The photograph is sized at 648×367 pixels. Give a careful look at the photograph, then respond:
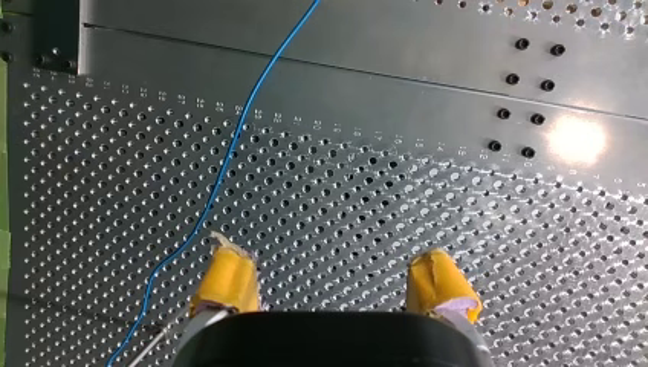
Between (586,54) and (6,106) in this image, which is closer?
(586,54)

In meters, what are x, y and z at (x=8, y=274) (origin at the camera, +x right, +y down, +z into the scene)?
(-0.369, 0.091, 0.536)

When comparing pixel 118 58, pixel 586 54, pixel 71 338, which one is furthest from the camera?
pixel 71 338

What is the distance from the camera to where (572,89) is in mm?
404

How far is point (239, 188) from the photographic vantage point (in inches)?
18.26

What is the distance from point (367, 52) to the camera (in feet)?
1.379

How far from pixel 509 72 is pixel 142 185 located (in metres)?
0.371

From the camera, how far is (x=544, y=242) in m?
0.437

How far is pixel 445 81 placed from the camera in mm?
417

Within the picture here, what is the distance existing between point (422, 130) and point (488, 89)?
6.7cm

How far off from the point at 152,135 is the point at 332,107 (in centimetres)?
18.4

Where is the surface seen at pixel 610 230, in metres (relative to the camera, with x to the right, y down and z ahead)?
(0.262, 0.031, 0.426)

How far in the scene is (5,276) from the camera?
1.764ft

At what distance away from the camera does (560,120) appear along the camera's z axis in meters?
0.410

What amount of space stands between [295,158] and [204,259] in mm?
152

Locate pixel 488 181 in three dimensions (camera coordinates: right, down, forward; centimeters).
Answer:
(15.2, -1.4, 43.1)

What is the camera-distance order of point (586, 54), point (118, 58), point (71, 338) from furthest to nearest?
point (71, 338), point (118, 58), point (586, 54)

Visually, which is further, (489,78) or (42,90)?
(42,90)

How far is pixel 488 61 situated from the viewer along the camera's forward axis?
1.339 feet

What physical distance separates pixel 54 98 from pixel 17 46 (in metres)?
0.060

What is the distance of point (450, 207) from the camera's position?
1.447 ft

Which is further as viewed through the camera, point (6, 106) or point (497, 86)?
point (6, 106)

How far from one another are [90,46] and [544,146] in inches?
17.39
